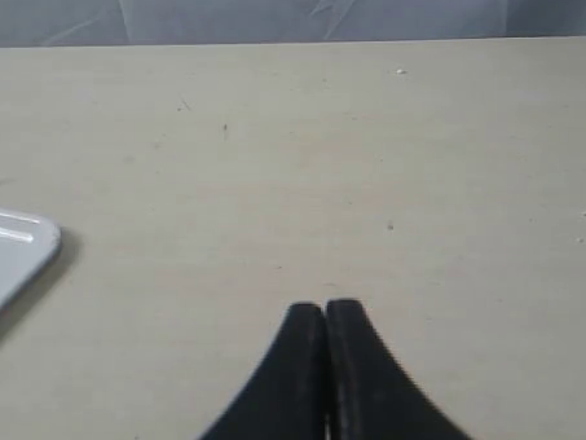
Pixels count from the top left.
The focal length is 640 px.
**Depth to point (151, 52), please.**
approximately 66.0 cm

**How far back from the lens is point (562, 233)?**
approximately 39.9 cm

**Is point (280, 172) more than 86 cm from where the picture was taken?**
no

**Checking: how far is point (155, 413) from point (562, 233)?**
approximately 26.3 cm

